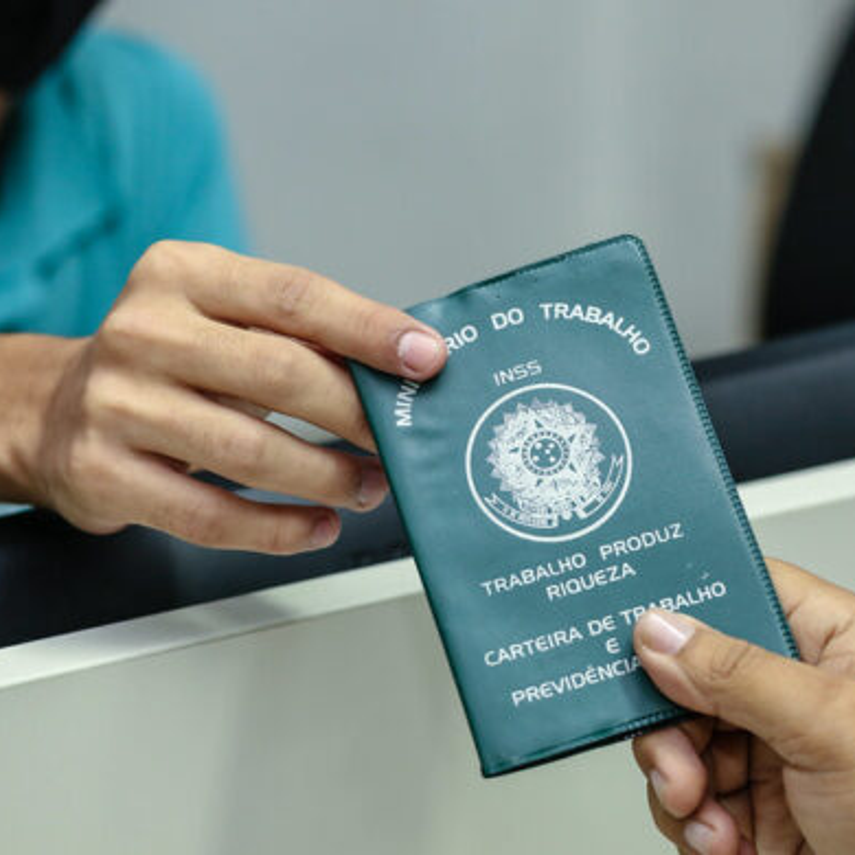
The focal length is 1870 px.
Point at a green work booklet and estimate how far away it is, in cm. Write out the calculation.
Position in the image: (564, 500)
Opposite edges: (538, 264), (586, 746)
Size in pixels = sqrt((586 - 538)^2 + (746 - 264)^2) = 484 px
Physical size ≈ 15.1 cm
Distance from the camera = focal length * physical size / size in pixels = 1870 * 15.1 / 484 = 58.3 cm
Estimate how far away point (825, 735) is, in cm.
57.5
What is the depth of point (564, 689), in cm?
57.6
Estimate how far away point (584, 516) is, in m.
0.584
